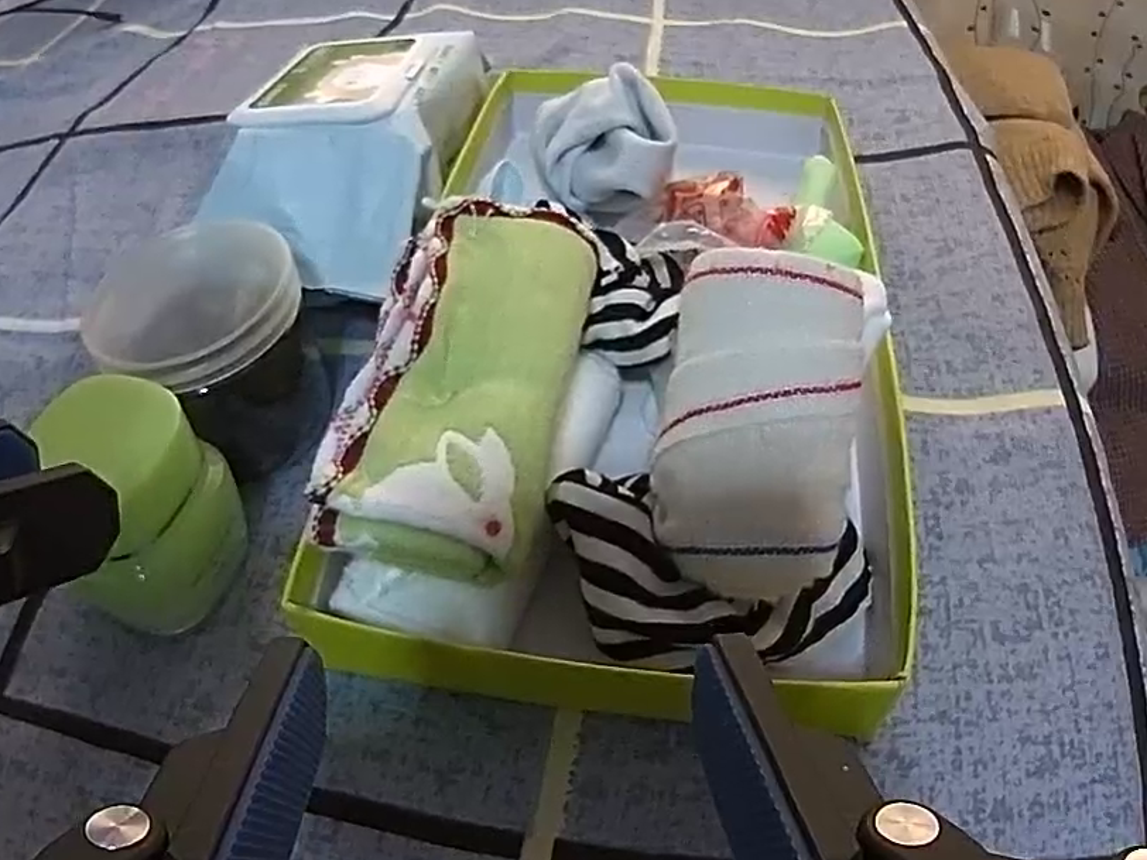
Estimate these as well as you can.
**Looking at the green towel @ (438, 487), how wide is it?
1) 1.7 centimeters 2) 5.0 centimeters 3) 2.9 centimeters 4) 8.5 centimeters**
2

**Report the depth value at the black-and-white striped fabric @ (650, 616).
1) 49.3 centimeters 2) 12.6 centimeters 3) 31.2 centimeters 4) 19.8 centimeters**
4

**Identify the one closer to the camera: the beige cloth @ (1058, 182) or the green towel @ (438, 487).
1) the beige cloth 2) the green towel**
2

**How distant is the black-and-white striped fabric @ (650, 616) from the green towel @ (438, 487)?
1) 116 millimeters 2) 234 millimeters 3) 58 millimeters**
3

